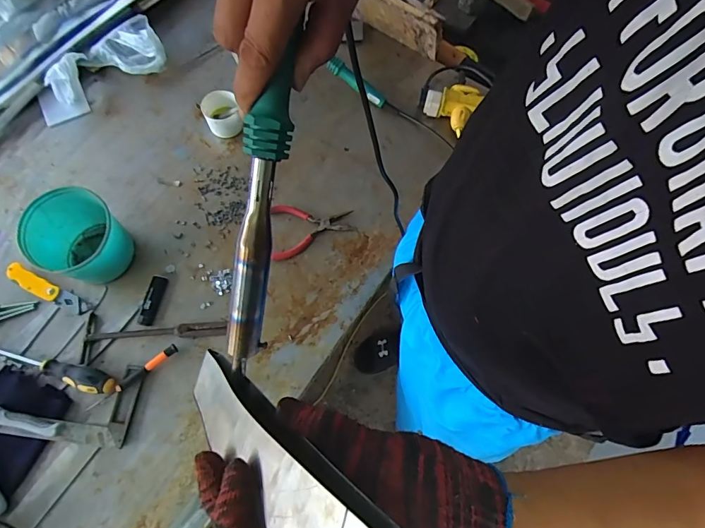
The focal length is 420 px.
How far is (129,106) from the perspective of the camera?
2.581ft

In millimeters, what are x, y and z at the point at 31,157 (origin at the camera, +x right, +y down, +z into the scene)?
(-568, -188, 732)

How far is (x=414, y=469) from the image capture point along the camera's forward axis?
222mm

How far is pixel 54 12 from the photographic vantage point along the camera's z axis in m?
0.773

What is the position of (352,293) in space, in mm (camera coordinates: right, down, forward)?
(0, 48, 682)

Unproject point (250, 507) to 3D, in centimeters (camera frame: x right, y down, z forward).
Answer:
(-4.9, 11.7, 20.2)

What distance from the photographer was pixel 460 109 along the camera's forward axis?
2.529ft

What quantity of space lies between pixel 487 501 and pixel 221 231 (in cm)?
59.6

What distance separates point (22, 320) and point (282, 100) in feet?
2.092

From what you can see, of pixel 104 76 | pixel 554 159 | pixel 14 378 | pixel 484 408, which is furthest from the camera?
pixel 104 76

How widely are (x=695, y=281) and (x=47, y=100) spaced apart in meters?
0.968

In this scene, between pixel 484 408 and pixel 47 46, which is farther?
pixel 47 46

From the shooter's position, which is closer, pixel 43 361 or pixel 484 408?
pixel 484 408

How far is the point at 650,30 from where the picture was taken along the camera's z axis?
0.198 meters

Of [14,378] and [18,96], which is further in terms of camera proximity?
[18,96]

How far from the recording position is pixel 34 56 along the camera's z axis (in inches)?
30.48

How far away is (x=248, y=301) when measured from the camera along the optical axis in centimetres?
28.6

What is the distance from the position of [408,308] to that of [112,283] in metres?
0.473

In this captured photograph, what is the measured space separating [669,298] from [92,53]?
96.0 cm

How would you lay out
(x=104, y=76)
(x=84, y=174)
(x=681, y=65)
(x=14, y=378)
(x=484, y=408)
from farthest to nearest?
(x=104, y=76) > (x=84, y=174) > (x=14, y=378) > (x=484, y=408) > (x=681, y=65)

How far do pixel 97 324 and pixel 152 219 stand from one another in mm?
190

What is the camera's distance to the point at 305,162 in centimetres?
75.2

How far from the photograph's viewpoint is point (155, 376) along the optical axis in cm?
62.0
